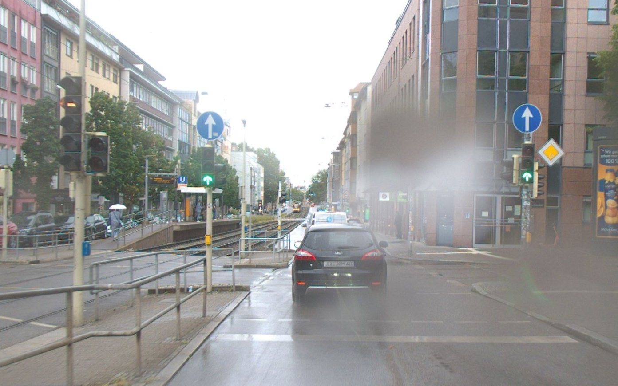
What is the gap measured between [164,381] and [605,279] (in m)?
13.9

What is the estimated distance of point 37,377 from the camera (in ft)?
23.8

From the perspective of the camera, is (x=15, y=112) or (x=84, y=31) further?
(x=15, y=112)

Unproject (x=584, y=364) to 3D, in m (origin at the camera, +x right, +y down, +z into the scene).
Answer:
(3.00, 1.78, 7.63)

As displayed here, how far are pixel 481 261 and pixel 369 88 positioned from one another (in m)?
53.4

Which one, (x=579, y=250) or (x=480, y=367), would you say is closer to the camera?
(x=480, y=367)

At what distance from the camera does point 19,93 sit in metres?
52.1

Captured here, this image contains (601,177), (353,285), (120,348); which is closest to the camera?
(120,348)

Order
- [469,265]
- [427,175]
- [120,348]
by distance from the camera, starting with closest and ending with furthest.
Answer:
[120,348] < [469,265] < [427,175]

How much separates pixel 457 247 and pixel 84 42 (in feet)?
82.4

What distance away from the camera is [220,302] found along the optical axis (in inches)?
526

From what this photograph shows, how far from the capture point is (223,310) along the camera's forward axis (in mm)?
12193

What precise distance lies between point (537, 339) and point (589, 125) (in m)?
22.9

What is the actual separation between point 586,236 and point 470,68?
9.68 metres

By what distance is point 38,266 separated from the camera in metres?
24.0

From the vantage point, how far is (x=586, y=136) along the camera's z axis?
34.5 m

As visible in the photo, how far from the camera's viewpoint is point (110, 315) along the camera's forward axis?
1219cm

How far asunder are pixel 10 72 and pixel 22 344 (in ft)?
150

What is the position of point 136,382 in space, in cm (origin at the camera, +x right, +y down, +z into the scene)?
(-162, 170, 676)

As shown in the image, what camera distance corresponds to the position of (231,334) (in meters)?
9.77

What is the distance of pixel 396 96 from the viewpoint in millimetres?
51911

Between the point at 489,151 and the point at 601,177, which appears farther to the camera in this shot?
the point at 489,151

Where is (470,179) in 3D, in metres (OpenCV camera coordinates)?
(7.85, -0.60, 34.49)
